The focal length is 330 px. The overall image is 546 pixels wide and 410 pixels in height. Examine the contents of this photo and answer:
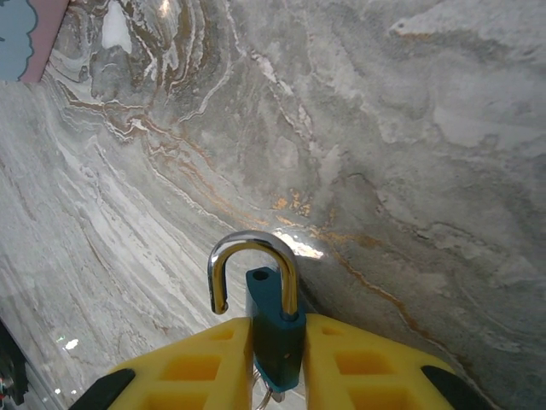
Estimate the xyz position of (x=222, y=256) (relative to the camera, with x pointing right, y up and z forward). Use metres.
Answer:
(-0.013, -0.013, 0.082)

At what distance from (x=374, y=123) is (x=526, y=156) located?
3.0 centimetres

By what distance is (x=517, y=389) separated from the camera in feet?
0.226

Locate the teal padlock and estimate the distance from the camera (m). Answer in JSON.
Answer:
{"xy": [275, 337], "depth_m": 0.084}

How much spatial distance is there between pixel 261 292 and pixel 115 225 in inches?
3.96

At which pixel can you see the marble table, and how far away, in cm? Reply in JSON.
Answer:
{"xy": [426, 129], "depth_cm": 7.0}

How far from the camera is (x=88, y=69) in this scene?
5.75 inches

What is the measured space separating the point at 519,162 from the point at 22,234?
0.306 metres

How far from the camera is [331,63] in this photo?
0.259 feet

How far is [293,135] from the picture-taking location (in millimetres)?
89

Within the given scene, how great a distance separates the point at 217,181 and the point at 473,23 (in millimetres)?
79

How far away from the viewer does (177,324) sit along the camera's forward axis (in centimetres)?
14.4

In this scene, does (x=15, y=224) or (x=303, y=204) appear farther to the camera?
(x=15, y=224)

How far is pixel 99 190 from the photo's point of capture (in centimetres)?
16.2

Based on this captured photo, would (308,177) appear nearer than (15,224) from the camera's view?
Yes

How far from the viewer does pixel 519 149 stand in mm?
61

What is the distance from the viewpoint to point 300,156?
8.9cm

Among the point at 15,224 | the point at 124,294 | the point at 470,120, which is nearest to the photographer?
the point at 470,120

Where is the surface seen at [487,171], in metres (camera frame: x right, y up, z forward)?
(0.042, 0.007, 0.064)
